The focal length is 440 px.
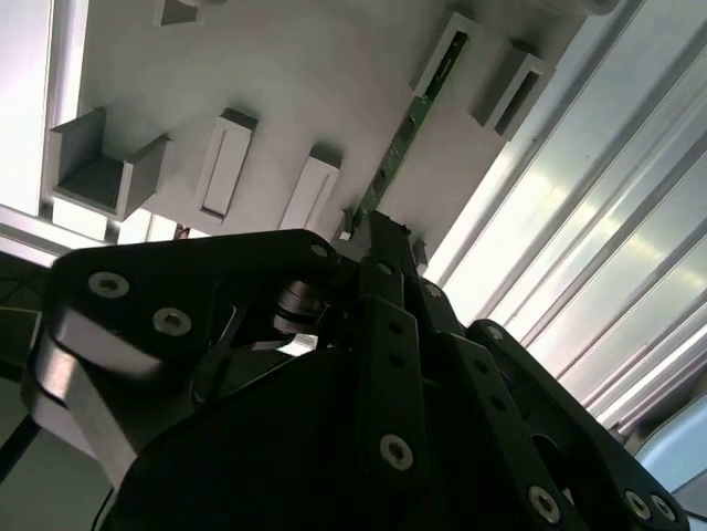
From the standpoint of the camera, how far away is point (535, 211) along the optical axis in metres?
0.253

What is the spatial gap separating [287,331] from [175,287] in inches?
1.45

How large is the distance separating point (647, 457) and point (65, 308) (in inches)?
15.34

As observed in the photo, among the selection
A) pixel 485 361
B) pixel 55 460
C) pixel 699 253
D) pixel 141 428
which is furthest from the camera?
pixel 55 460

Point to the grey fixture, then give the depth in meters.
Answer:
(276, 66), 0.208 meters

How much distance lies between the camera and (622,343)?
0.304m

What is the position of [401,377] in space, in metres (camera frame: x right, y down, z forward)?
(0.009, 0.021, 0.081)

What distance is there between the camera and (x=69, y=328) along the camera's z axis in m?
0.069

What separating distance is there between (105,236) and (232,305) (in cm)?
21.8

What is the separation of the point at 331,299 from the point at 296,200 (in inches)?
5.05

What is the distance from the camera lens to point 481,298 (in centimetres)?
28.8

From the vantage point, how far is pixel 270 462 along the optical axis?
0.207ft

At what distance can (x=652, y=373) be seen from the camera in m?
0.317

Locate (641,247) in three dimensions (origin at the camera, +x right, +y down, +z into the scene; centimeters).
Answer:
(17.5, -0.9, 26.3)

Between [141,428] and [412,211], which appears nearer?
[141,428]

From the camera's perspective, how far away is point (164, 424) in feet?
0.227

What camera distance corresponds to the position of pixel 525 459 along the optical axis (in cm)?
7.3

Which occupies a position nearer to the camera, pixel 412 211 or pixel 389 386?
pixel 389 386
